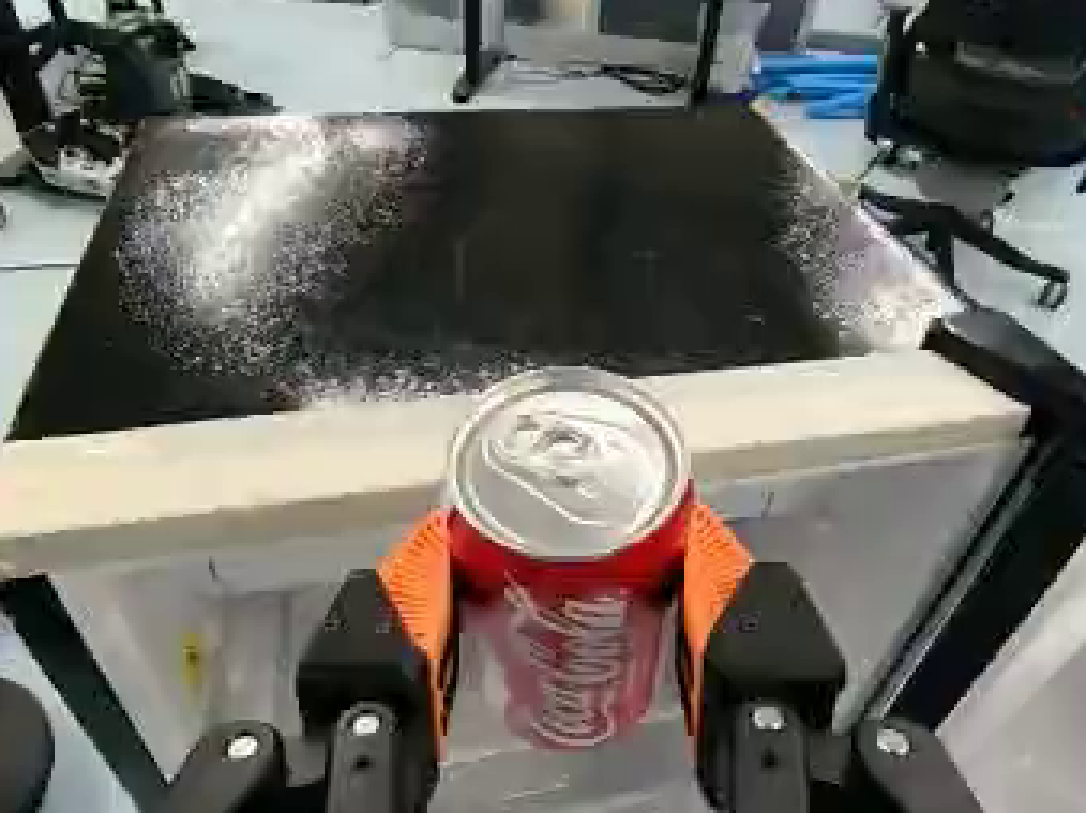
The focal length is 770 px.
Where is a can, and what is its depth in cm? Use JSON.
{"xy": [570, 480], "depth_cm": 16.2}
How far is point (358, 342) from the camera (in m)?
0.356
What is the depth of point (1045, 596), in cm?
36.4
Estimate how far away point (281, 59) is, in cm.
306.6
